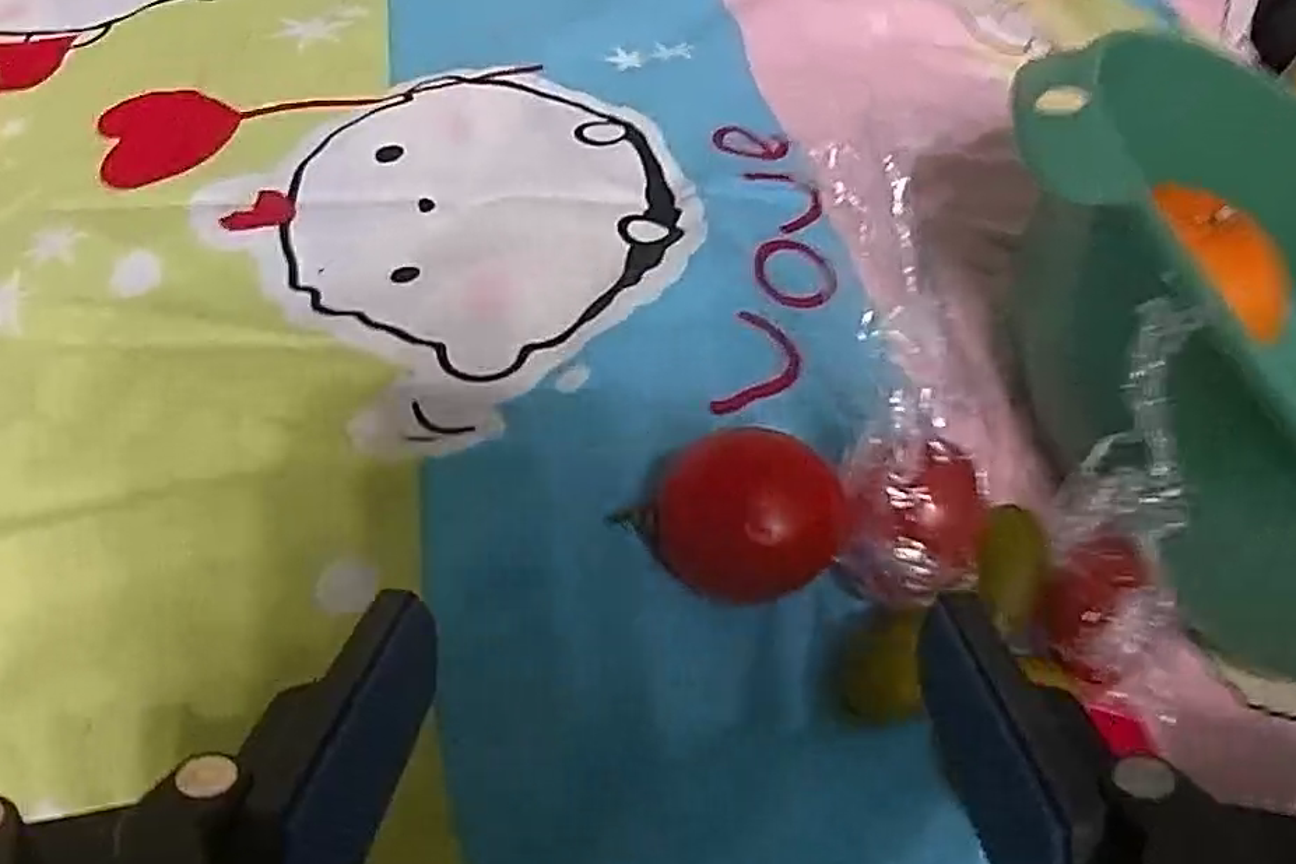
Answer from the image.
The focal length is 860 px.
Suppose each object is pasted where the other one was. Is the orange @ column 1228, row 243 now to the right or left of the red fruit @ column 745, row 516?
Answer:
Left
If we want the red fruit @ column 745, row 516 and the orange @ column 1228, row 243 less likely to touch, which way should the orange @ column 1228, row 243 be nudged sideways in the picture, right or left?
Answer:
Right
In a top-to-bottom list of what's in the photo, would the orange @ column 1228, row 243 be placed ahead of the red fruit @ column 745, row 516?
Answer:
Yes
